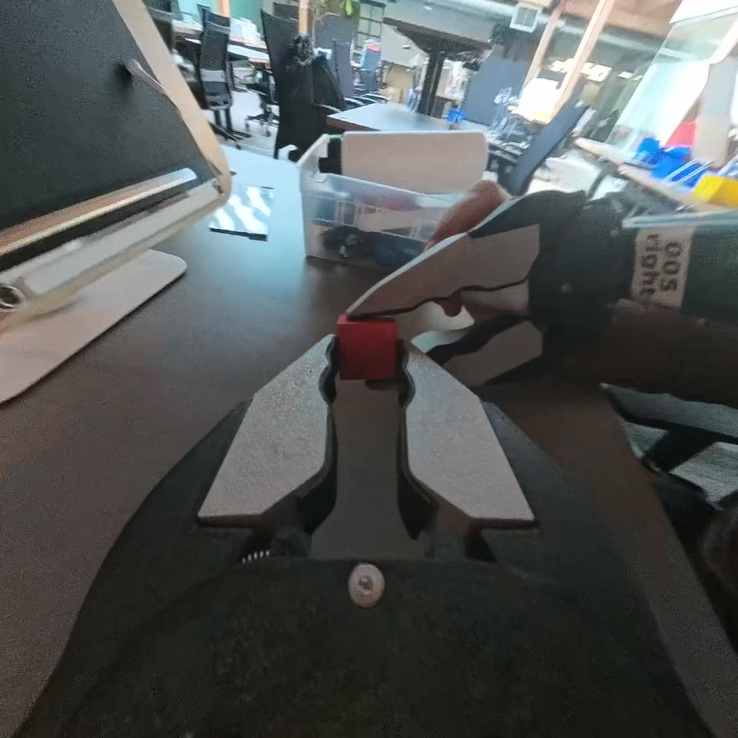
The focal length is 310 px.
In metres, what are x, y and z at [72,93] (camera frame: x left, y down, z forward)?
(0.184, -0.171, 0.192)

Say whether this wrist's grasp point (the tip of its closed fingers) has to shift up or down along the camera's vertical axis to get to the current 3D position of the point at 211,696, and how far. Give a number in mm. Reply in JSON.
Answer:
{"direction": "down", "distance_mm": 56}

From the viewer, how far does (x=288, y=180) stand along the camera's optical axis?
0.61 meters

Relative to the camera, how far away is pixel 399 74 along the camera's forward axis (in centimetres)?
451.6

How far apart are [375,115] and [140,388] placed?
210.3 centimetres

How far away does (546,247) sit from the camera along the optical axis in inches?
6.08

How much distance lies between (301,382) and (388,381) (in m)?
0.05

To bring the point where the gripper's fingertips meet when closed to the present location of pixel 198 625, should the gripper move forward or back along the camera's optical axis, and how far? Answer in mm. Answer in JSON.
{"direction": "back", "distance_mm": 107}

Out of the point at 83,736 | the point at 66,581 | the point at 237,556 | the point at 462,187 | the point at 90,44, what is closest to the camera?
the point at 83,736

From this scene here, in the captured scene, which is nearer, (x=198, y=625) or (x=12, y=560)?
(x=198, y=625)

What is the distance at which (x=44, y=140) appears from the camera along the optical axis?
0.573ft

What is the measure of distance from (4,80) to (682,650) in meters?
0.47

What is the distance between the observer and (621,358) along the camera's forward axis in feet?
1.07

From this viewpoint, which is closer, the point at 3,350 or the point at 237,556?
the point at 237,556

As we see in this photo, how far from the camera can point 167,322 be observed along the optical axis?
0.28 meters

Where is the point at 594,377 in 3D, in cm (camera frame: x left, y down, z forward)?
(-24.9, 0.9, 34.1)

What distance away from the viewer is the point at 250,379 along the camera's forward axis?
248mm

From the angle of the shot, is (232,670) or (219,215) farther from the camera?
(219,215)

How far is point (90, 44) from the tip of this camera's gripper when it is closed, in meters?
0.28

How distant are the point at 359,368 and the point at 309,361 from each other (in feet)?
0.09

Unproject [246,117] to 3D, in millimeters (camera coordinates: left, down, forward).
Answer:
(1645, -3375, 4147)

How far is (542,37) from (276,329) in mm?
7374

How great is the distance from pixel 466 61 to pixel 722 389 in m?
3.09

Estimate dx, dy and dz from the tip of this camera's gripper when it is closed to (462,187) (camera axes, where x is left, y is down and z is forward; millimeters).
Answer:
(-130, -236, 276)

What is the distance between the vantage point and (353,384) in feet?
0.87

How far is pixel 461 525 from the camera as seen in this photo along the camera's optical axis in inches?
2.49

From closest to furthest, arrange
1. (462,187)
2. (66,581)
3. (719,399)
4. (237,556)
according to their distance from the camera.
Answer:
(237,556), (66,581), (719,399), (462,187)
